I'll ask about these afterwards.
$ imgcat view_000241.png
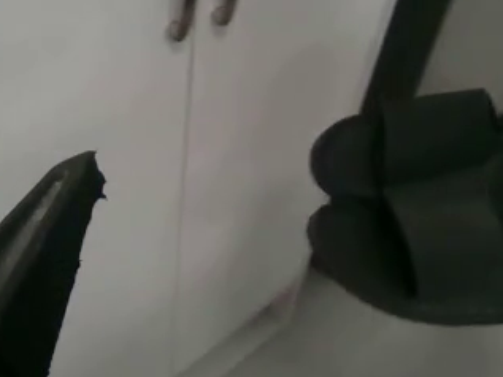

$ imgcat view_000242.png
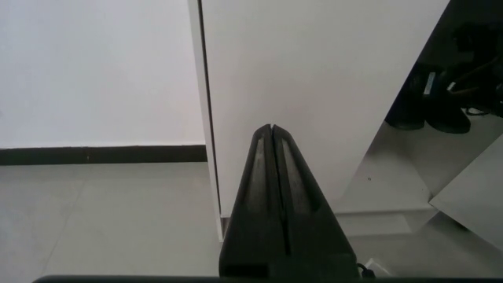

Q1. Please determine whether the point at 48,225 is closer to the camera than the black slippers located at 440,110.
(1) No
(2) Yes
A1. 1

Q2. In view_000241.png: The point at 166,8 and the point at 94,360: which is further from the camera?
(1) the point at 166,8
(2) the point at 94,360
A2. 2

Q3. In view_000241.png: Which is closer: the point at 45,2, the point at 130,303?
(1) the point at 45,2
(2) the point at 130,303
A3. 1

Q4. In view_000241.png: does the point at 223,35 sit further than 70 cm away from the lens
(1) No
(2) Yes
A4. 1

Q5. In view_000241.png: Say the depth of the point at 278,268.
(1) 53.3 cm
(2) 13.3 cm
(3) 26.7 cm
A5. 1

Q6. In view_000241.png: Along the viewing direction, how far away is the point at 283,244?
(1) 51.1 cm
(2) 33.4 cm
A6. 1

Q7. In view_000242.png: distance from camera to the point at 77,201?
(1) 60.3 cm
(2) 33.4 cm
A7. 1

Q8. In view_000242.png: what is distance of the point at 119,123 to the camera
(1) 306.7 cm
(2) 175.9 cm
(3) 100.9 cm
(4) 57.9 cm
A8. 4

